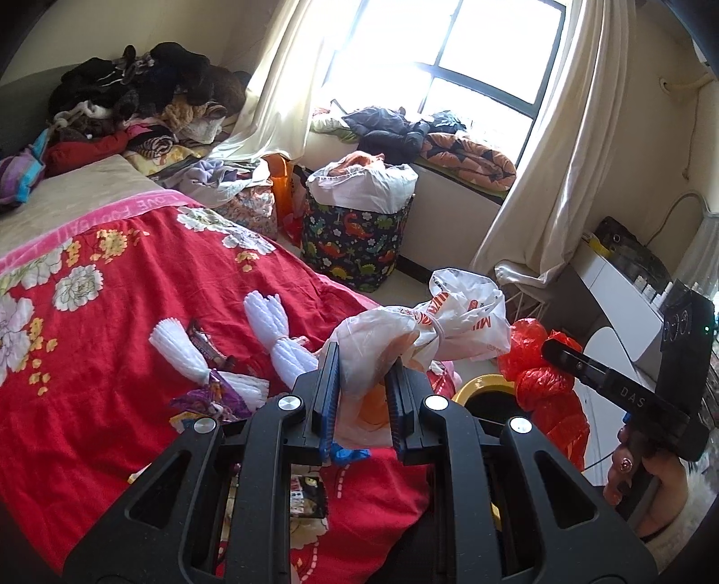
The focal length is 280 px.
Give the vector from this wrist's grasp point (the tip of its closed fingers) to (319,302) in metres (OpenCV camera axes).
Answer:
(-0.061, -0.009, 0.296)

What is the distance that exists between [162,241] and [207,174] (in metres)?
0.904

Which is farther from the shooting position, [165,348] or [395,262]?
[395,262]

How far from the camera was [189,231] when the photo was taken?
47.2cm

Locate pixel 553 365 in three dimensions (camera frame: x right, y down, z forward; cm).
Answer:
(15.4, 6.2, 17.3)

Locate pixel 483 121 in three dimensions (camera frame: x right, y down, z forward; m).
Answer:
(0.946, -1.257, 1.682)

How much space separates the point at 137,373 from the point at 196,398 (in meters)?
0.098

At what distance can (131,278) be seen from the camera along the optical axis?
0.326 m

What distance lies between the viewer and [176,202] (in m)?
0.560

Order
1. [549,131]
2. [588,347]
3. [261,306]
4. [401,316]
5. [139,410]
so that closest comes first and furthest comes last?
1. [401,316]
2. [139,410]
3. [261,306]
4. [588,347]
5. [549,131]

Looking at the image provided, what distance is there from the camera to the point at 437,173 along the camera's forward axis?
1.370 metres

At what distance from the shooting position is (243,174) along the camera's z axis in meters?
1.240

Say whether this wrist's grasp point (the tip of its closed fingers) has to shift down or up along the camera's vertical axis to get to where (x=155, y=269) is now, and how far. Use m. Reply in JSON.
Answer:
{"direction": "up", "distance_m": 0.061}

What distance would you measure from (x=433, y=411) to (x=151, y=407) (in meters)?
0.269

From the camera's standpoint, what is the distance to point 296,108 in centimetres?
143.3

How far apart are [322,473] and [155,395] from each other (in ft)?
0.604

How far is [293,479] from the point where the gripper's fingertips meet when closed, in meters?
0.159

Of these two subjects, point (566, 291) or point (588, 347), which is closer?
point (588, 347)

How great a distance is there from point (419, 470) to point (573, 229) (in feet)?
4.193

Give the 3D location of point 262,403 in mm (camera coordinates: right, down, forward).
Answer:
(-95, 116, 244)

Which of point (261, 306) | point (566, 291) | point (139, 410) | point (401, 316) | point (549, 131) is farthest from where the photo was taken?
point (566, 291)

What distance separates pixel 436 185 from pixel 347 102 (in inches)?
41.06

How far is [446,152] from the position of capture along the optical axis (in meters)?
1.315

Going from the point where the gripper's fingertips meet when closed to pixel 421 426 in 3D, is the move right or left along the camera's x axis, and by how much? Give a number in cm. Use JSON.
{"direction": "right", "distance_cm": 1.8}

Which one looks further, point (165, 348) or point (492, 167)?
point (492, 167)

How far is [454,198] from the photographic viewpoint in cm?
138.2

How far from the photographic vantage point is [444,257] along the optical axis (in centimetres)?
154.1
